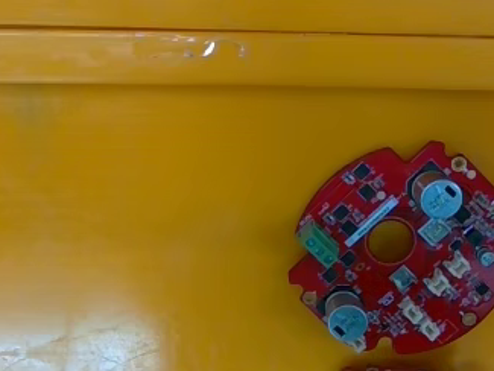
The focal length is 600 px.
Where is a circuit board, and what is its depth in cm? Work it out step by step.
Pixel: (452, 263)
Edges: (324, 322), (485, 178)
Apparent size = sqrt((485 - 324)**2 + (322 - 178)**2) = 216 px
Physical size ~ 8.8 cm
Depth = focal length * physical size / apparent size = 600 * 8.8 / 216 = 24.4 cm
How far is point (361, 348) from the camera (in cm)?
26.1
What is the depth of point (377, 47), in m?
0.168
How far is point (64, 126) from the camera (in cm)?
23.8
